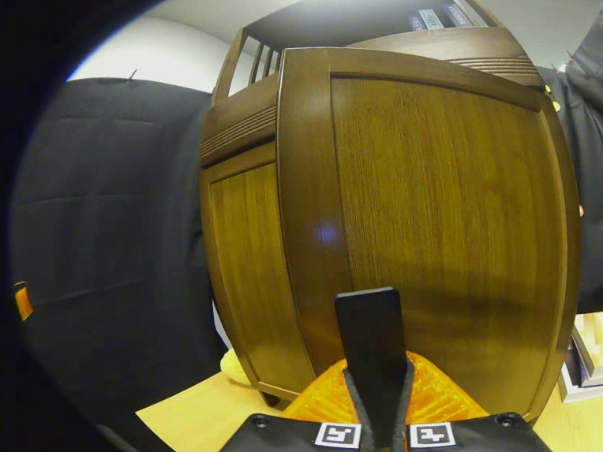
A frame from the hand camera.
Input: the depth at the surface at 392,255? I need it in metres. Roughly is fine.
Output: 0.15 m
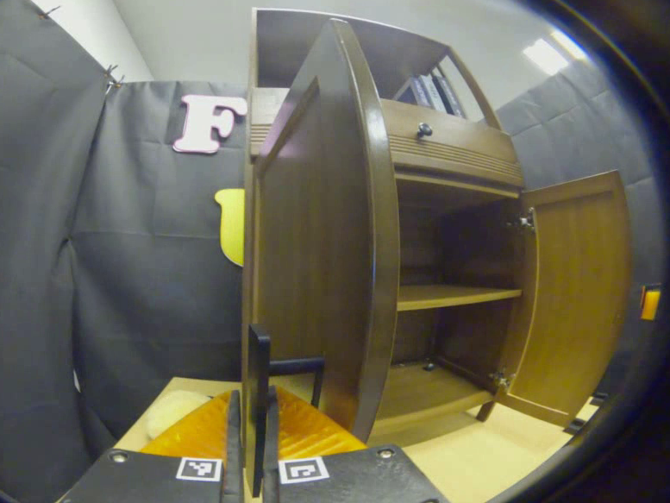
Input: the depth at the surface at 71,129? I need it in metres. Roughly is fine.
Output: 0.59 m
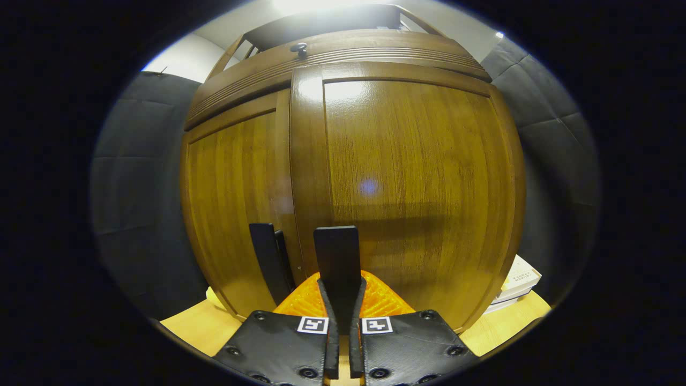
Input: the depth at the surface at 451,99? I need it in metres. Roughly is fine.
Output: 0.13 m
